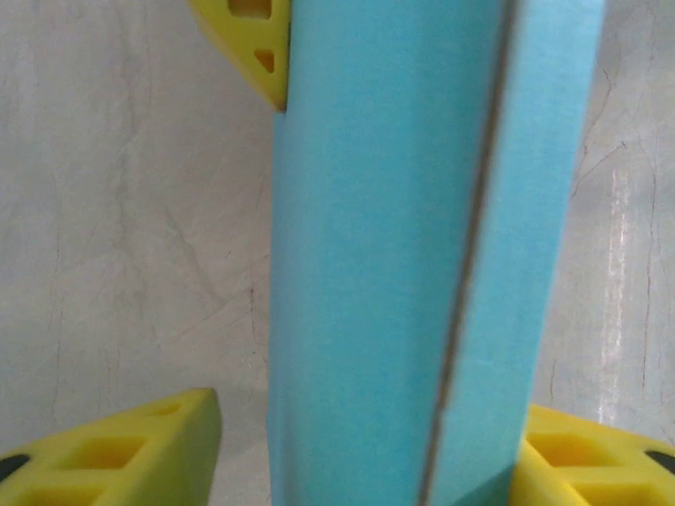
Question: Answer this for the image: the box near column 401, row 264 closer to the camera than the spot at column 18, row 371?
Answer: yes

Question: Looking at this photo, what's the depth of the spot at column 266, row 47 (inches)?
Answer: Roughly 4.0 in from the viewpoint.

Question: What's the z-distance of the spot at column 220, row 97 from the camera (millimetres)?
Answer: The camera is 234 mm from the spot at column 220, row 97.

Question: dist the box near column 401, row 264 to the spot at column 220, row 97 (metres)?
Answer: roughly 0.212 m

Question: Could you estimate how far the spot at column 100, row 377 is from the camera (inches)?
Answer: Around 8.7 in.

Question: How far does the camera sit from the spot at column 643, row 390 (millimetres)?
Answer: The spot at column 643, row 390 sits about 185 mm away.

